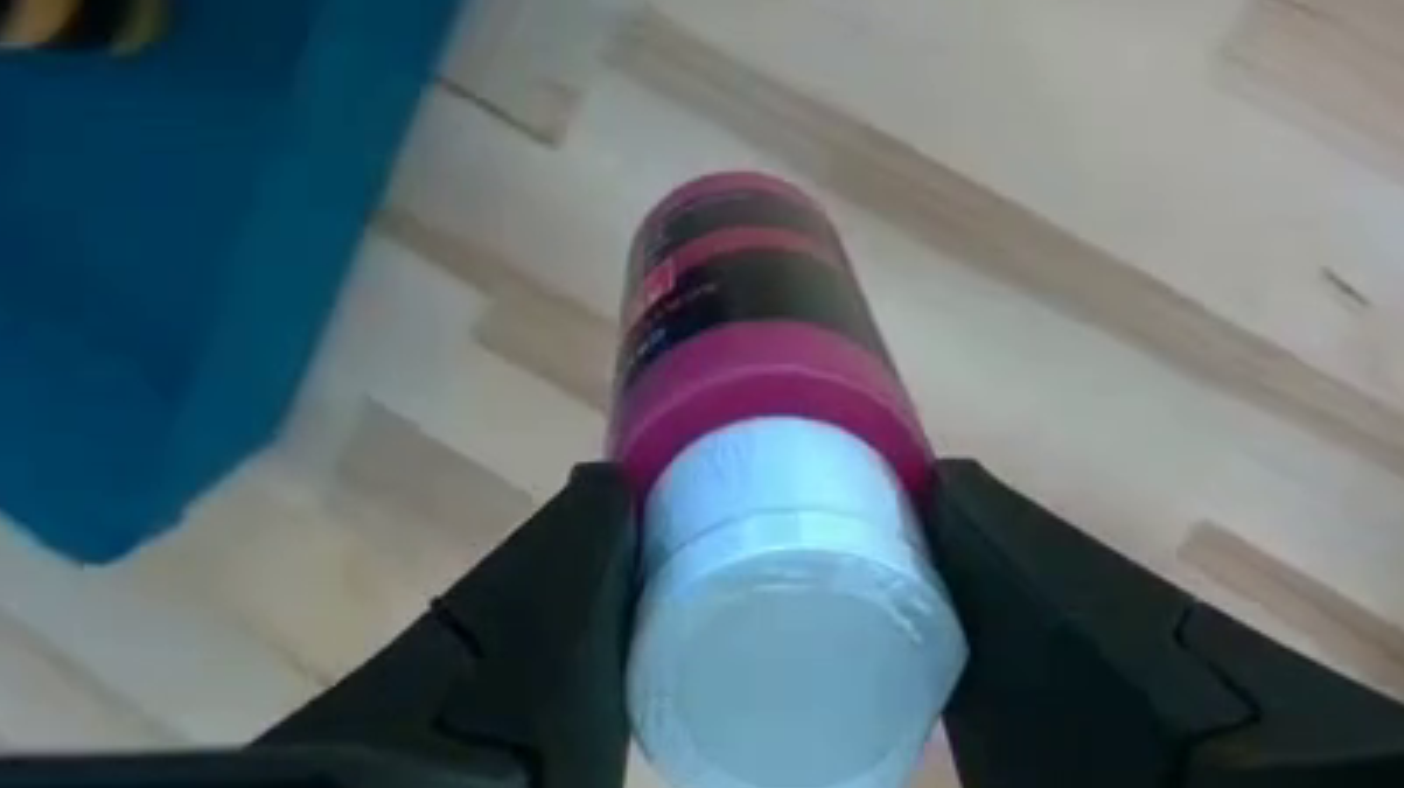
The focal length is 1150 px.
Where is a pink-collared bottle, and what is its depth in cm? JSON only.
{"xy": [796, 646], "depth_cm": 8.9}
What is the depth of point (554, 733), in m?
0.067
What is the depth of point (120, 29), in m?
0.300
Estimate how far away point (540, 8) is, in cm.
29.2
